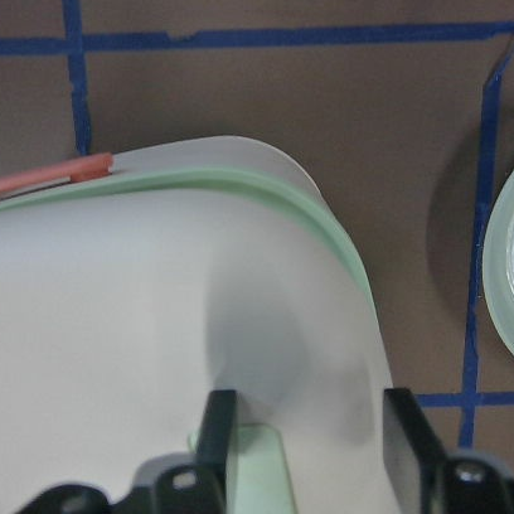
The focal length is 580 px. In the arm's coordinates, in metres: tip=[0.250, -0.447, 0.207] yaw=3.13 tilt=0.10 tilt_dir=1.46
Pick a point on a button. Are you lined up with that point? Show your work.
Button: at (260, 473)
Where the gripper would land: (309, 415)
Gap right in the image: about -0.014 m
Gap up in the image: about -0.014 m
Image right, in the arm's axes = (cos(yaw), sin(yaw)) = (cos(3.13), sin(3.13)) = (-1.000, 0.012)
Image up, in the arm's axes = (-sin(yaw), cos(yaw)) = (-0.012, -1.000)
Move = gap right * image right + gap up * image up = -0.014 * (-1.000, 0.012) + (-0.014) * (-0.012, -1.000) = (0.014, 0.014) m
Goal = tip + move = (0.250, -0.447) + (0.014, 0.014) = (0.264, -0.433) m
Distance to move = sqrt(0.014^2 + 0.014^2) = 0.01980 m
Lined up (within 0.02 m)? 0.01980 < 0.02, so yes
